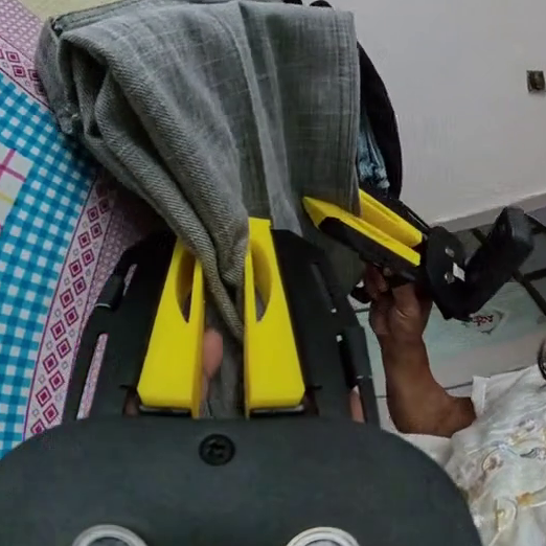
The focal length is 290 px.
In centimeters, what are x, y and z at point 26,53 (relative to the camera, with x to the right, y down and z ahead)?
(-13.7, -12.0, 9.6)

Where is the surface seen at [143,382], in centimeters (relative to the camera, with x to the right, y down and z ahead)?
(-3.1, 2.8, 6.6)

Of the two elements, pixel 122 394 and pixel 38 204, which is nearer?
pixel 122 394

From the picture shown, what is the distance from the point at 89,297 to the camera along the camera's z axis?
0.141 meters

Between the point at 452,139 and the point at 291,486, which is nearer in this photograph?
the point at 291,486

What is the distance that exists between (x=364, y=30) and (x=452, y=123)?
1.424ft

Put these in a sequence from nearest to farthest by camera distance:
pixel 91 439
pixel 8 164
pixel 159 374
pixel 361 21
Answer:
pixel 91 439 < pixel 159 374 < pixel 8 164 < pixel 361 21

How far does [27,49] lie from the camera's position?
9.5cm

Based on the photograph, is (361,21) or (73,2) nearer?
(73,2)

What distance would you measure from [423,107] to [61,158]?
3.492 ft

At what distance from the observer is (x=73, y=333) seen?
0.133 m

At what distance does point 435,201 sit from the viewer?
95.9 centimetres

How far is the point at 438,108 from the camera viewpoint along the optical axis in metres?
0.816

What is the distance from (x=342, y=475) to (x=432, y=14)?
119.1 cm

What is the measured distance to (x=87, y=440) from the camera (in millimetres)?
47

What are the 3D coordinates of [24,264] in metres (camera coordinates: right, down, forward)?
(-0.118, 0.000, 0.110)

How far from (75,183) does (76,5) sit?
14.3 cm

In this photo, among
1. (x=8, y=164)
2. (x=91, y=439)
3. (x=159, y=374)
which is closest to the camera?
(x=91, y=439)

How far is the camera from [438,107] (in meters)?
0.814

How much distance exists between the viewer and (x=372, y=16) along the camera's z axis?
724 millimetres

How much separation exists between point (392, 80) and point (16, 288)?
3.613ft

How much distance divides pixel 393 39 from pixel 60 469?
1162mm

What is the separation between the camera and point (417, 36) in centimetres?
71.6
